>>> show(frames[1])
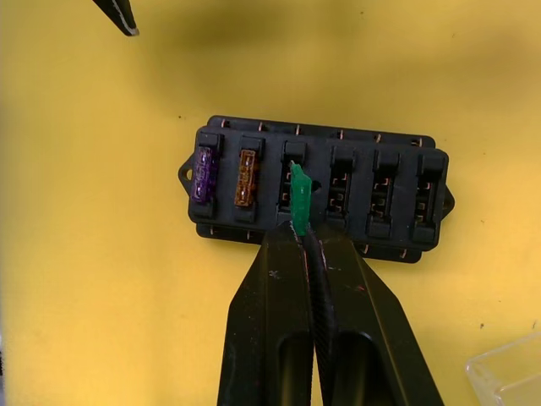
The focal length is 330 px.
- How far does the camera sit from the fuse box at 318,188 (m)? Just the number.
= 0.116
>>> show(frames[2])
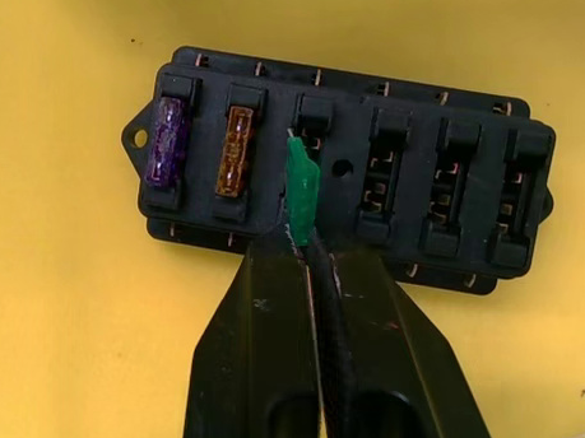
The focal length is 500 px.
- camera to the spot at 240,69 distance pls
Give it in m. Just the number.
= 0.118
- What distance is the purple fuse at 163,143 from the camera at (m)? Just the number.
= 0.109
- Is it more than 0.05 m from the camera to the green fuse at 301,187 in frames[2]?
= Yes
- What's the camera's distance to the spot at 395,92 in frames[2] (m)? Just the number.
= 0.120
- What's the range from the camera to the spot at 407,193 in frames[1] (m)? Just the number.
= 0.112
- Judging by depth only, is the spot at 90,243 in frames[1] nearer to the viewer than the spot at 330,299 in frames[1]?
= No
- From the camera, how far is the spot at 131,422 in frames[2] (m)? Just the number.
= 0.135
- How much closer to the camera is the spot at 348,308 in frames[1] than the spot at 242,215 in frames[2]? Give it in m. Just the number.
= 0.051
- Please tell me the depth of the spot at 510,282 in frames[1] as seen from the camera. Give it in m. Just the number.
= 0.130
